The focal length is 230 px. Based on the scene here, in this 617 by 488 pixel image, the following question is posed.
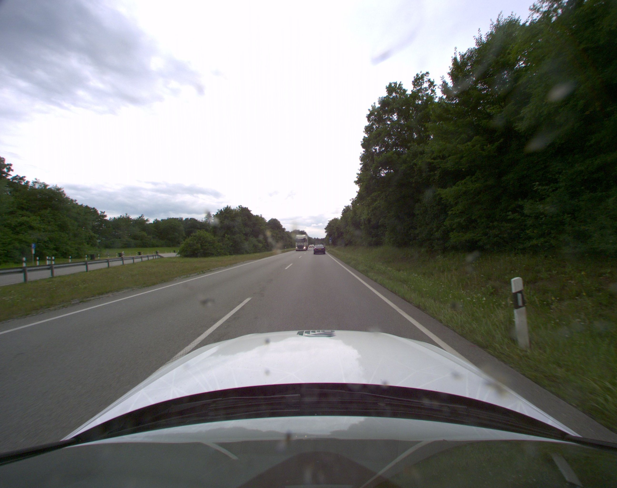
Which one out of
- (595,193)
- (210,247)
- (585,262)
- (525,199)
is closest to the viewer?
(595,193)

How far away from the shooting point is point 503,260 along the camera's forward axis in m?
8.41

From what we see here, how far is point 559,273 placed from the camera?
6.30m

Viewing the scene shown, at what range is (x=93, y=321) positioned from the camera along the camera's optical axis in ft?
15.7

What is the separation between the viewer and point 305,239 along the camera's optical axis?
196 ft

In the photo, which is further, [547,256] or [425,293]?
[547,256]

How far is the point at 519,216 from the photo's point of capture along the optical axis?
8442 mm

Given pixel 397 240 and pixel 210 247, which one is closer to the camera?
pixel 397 240

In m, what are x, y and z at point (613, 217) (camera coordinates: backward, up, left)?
(-5.66, 0.60, -7.37)

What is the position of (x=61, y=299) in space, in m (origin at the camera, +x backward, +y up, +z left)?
(-6.68, -1.63, 7.28)

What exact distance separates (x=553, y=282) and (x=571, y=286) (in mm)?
493

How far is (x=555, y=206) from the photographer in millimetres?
7090

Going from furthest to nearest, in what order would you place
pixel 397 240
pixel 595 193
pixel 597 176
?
pixel 397 240 > pixel 597 176 > pixel 595 193

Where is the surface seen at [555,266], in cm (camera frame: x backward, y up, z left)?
(-663, -68, -698)

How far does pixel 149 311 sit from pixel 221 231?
48.9 metres

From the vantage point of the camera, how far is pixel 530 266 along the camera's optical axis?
728 cm

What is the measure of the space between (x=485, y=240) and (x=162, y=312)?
36.8 feet

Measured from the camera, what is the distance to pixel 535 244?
318 inches

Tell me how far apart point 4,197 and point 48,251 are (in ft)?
34.9

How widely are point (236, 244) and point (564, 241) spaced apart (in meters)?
50.2

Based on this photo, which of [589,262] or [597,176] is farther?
[597,176]

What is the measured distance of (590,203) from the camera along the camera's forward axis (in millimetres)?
6087

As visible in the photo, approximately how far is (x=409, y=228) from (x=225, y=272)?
518 inches
